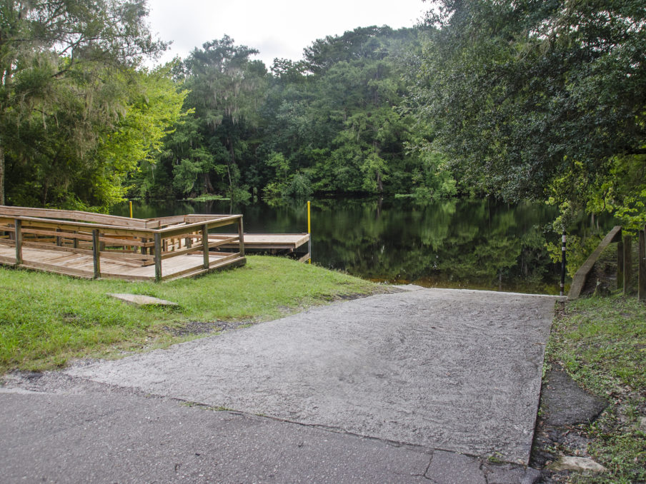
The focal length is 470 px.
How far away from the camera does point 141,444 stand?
322 cm

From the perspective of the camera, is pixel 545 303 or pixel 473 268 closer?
pixel 545 303

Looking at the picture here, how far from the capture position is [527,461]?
2936mm

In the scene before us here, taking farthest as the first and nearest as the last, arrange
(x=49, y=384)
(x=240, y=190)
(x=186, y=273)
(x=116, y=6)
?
(x=240, y=190), (x=116, y=6), (x=186, y=273), (x=49, y=384)

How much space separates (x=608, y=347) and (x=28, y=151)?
16818 mm

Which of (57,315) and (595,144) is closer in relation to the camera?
(57,315)

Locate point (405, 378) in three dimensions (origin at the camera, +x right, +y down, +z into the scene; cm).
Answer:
(77, 128, 435)

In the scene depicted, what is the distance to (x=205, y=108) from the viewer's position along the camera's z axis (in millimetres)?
51640

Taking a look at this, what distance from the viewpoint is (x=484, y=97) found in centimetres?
1069

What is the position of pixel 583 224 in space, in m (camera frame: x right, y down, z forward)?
(15.21, -1.02, 26.93)

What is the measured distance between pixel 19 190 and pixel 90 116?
4.14 metres

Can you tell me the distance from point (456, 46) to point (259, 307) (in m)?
8.73

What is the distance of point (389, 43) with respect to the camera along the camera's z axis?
48091 mm

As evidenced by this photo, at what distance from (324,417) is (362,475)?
0.74 metres

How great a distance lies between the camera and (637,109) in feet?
26.3

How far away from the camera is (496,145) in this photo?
11.0 meters

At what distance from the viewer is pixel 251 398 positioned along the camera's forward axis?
12.7ft

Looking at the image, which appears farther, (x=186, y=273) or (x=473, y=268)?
(x=473, y=268)

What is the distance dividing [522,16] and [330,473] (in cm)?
1090

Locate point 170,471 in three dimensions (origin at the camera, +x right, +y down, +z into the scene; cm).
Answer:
(-94, 141, 291)

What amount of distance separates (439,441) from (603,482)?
978 millimetres

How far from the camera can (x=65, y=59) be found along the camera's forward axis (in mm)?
16073

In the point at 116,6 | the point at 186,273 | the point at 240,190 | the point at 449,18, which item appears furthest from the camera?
the point at 240,190
